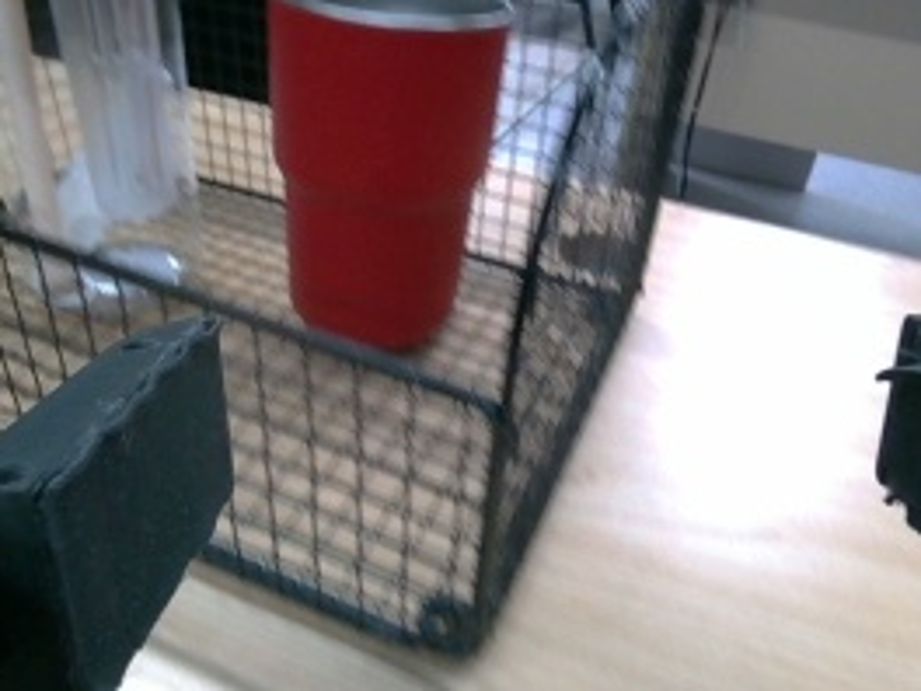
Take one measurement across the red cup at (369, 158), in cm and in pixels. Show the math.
Physical size ≈ 7.5 cm
Edges: (277, 158), (486, 158)
Size in the image = 486 − 277 = 209 px
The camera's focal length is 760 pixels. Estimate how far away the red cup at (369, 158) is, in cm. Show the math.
Distance = focal length × physical size / size in the image = 760 × 7.5 / 209 = 27.3 cm
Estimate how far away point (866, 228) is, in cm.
194.7
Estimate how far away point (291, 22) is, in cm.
24.4
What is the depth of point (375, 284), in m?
0.287
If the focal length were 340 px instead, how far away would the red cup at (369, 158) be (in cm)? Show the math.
Distance = focal length × physical size / size in the image = 340 × 7.5 / 209 = 12.2 cm
